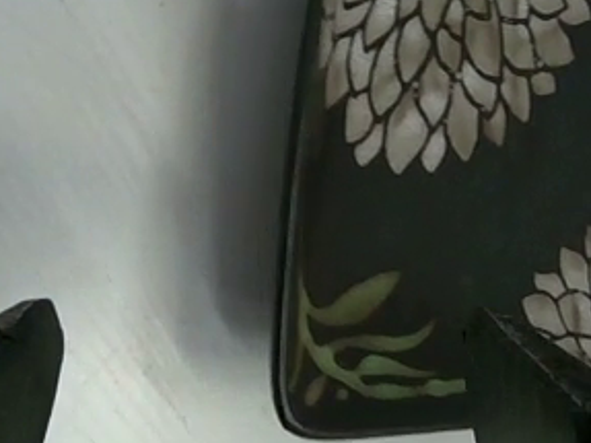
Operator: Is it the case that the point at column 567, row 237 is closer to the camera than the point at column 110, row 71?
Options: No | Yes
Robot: No
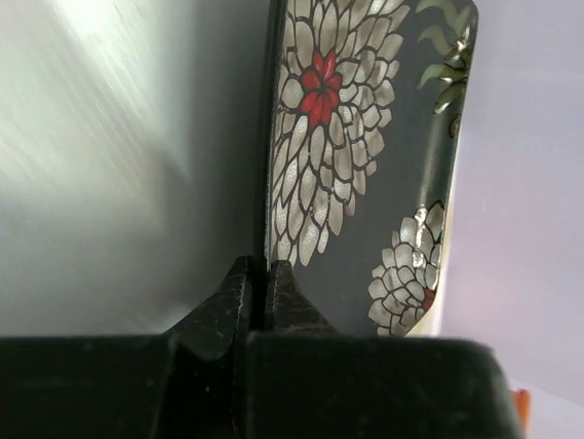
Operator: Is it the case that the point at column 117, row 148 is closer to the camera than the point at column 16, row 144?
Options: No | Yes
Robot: No
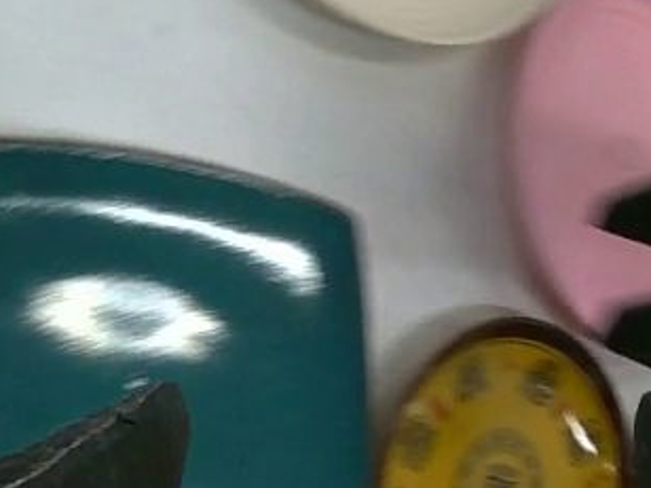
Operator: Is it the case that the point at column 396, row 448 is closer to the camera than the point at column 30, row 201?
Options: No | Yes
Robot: No
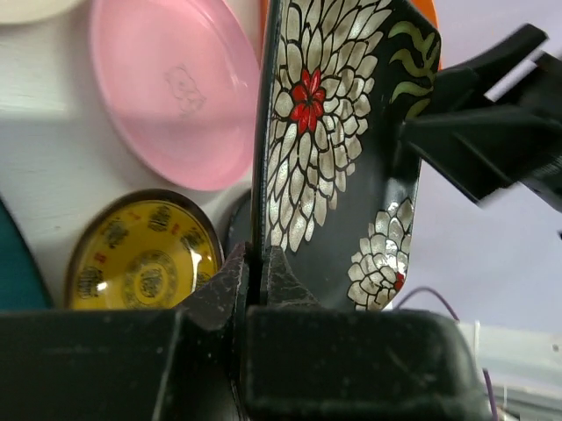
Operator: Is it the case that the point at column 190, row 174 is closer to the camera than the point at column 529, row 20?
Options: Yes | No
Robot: Yes
